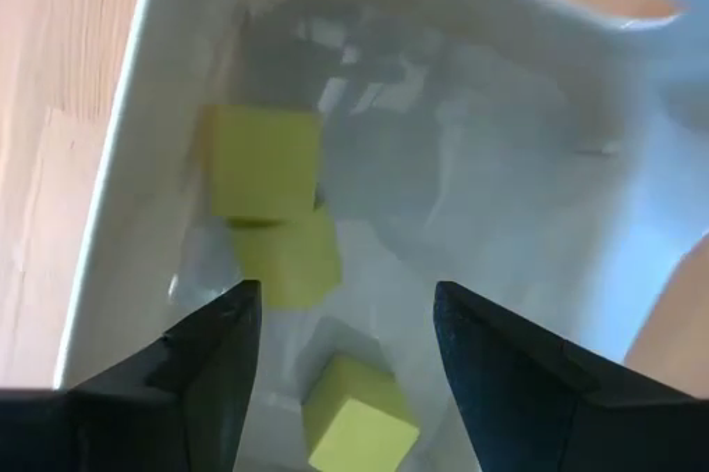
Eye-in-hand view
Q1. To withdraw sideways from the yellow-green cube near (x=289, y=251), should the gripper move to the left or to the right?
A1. right

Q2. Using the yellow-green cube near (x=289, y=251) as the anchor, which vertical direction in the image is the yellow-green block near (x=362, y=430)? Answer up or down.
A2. down

